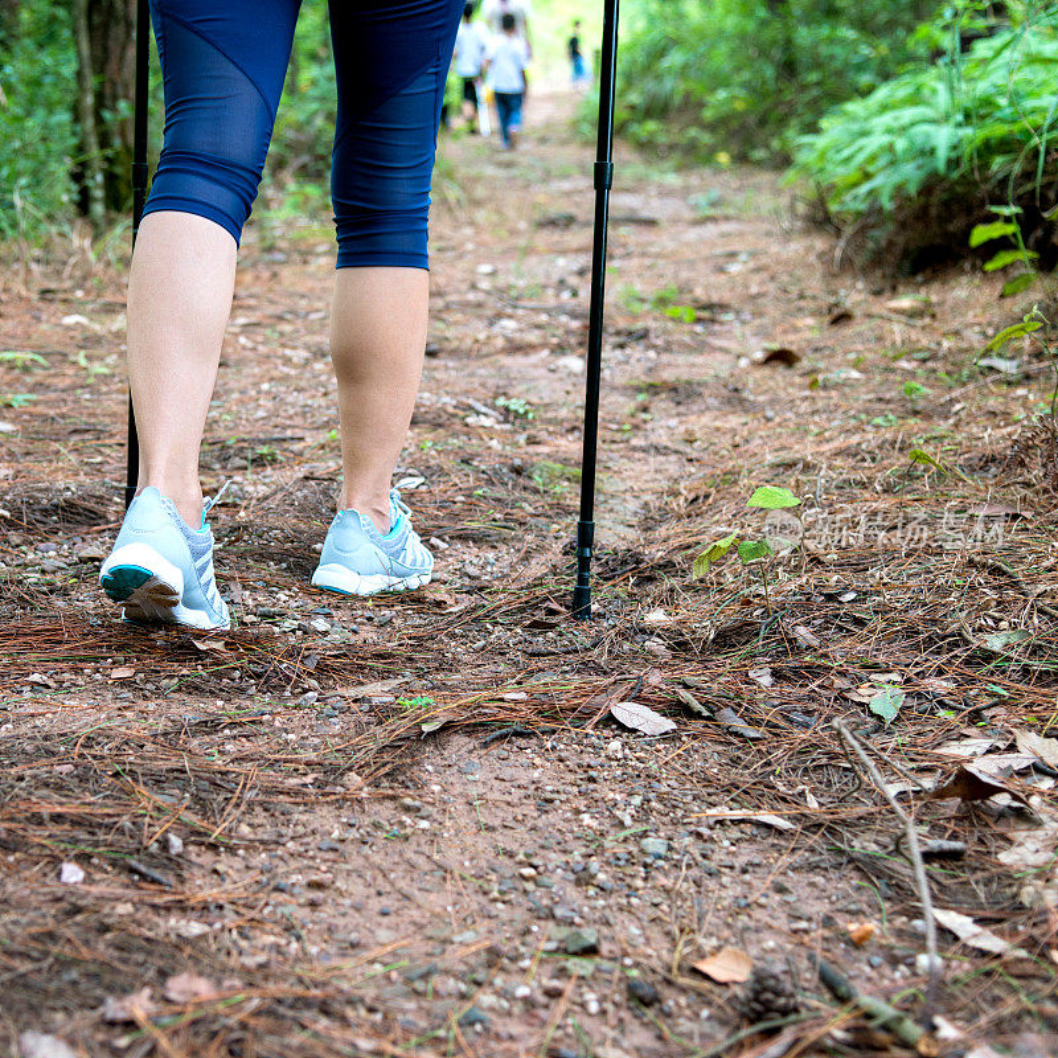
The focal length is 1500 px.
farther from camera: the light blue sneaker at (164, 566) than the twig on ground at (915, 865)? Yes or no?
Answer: Yes.
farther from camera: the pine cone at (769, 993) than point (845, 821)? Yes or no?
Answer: No.
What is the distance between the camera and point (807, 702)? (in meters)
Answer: Approximately 1.382 meters.
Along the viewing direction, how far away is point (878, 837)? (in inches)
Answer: Approximately 46.9 inches.
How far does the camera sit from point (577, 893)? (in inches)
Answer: Approximately 44.8 inches.
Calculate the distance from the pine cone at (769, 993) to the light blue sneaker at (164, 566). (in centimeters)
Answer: Approximately 63.2 centimeters.
